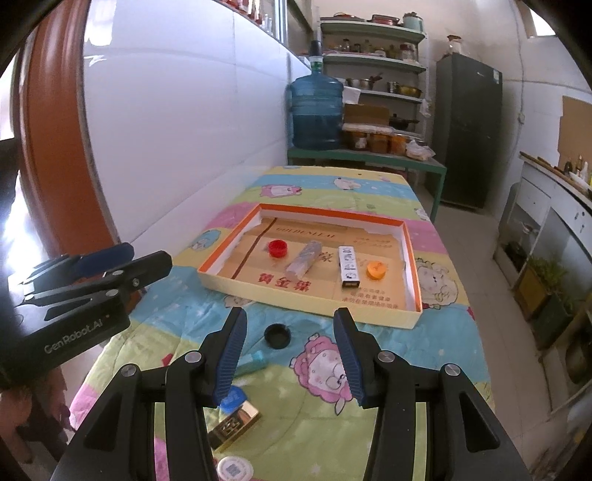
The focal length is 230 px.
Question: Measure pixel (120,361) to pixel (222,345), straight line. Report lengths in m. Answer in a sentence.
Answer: The actual distance between pixel (120,361) and pixel (222,345) is close to 0.249 m.

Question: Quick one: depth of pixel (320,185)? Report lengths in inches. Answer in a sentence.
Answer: The estimated depth of pixel (320,185) from the camera is 25.4 in.

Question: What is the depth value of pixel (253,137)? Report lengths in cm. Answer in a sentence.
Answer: Pixel (253,137) has a depth from the camera of 66.3 cm.

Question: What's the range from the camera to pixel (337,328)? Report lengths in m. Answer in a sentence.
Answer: Pixel (337,328) sits 0.107 m from the camera.

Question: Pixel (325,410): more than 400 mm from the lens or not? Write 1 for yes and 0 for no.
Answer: 0

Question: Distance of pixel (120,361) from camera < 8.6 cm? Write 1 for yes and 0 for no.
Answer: 0

